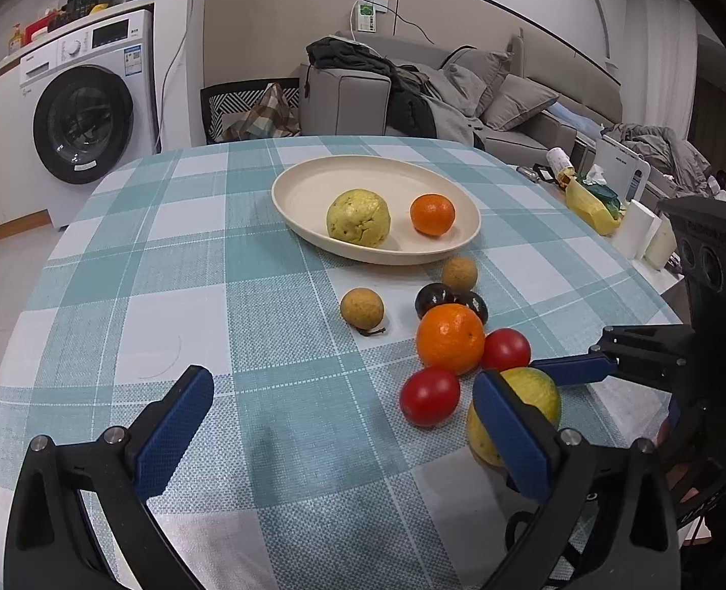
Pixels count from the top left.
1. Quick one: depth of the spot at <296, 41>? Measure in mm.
Its depth is about 1175mm.
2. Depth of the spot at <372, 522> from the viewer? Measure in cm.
The camera is 11.2cm from the spot at <372, 522>.
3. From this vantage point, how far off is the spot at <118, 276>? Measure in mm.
Approximately 192mm.
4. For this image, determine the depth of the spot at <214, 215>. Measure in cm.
The spot at <214, 215> sits about 26.8cm away.
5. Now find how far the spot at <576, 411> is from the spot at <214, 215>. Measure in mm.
They're about 341mm apart.
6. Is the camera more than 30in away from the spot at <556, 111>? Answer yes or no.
Yes.
